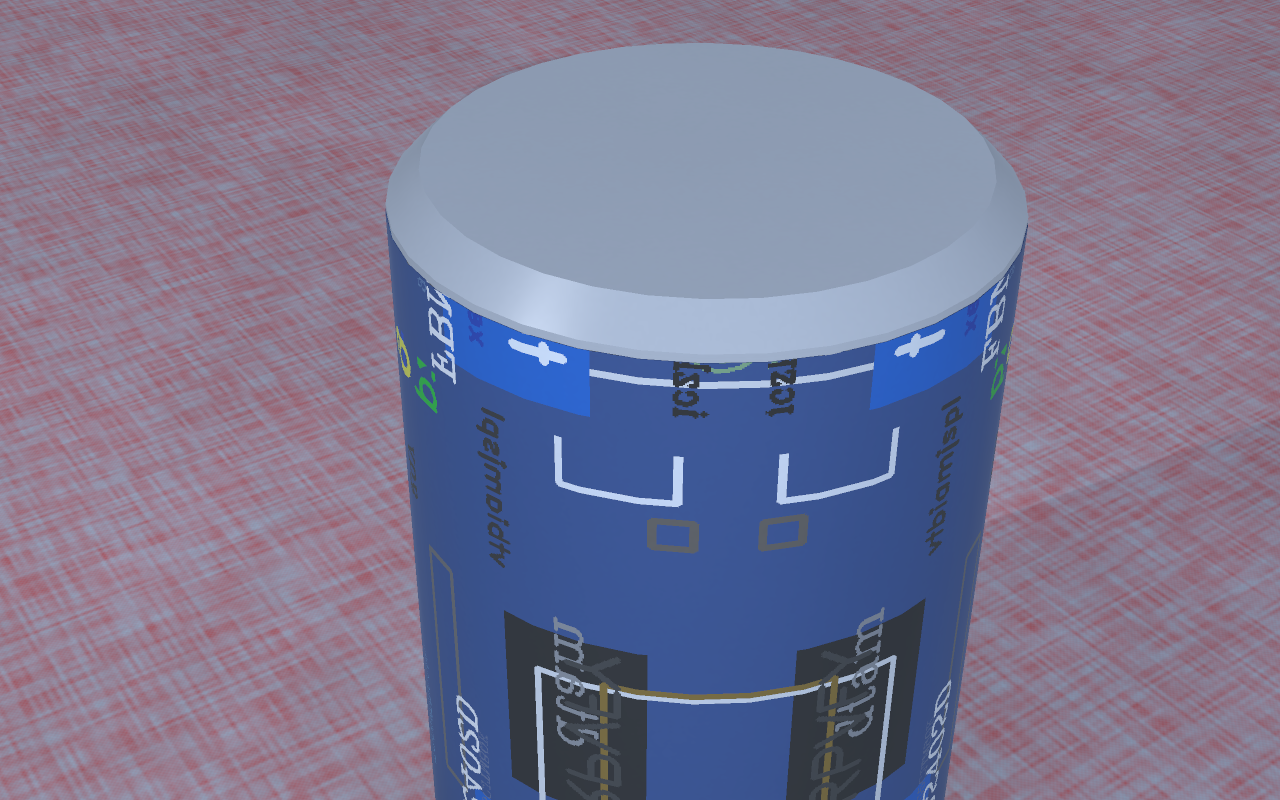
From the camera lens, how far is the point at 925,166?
0.652 feet

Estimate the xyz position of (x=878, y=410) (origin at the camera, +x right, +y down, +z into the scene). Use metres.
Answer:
(0.025, 0.001, 0.181)

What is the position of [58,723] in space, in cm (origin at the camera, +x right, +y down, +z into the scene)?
(-9.3, 5.2, 27.8)

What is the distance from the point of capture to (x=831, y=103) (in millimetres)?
213

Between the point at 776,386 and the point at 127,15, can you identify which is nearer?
the point at 776,386

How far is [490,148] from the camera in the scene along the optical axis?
0.662 ft

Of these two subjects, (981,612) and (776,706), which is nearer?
(776,706)

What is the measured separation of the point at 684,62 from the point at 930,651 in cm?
8.0

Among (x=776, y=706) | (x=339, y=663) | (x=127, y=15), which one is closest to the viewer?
(x=776, y=706)

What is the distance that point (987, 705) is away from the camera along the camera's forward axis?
0.283 meters

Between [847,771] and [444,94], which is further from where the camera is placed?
[444,94]

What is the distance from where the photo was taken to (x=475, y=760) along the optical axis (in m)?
0.222

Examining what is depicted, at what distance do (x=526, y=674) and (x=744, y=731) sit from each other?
0.026 meters

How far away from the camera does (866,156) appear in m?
0.201

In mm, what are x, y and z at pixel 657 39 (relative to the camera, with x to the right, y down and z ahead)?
(5, -106, 515)

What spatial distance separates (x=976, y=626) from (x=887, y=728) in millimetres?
92

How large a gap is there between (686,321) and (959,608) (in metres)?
0.063

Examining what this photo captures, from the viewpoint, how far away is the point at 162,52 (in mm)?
505

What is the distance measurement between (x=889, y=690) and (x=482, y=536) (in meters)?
0.052

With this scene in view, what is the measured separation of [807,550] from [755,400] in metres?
0.021

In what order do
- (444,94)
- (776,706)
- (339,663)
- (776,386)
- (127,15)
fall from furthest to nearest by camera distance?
(127,15)
(444,94)
(339,663)
(776,706)
(776,386)

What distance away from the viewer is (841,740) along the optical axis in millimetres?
207

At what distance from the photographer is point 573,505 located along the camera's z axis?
7.35 inches
